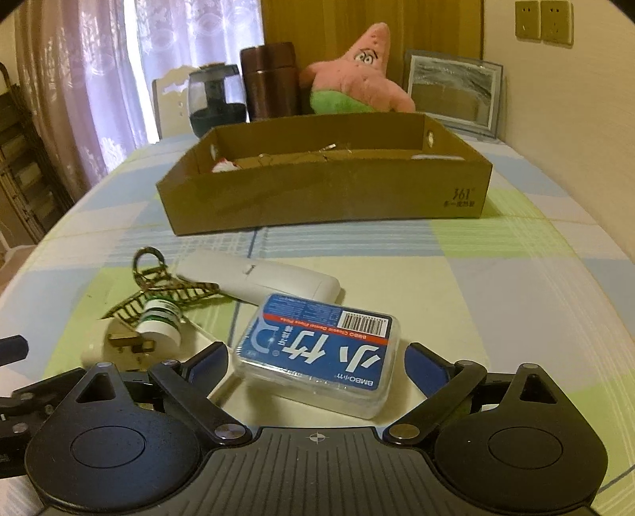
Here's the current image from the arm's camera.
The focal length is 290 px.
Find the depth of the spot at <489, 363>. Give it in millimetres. 164 mm
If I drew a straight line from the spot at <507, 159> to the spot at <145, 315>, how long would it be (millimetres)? 568 mm
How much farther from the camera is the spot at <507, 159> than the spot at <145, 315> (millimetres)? 249 mm
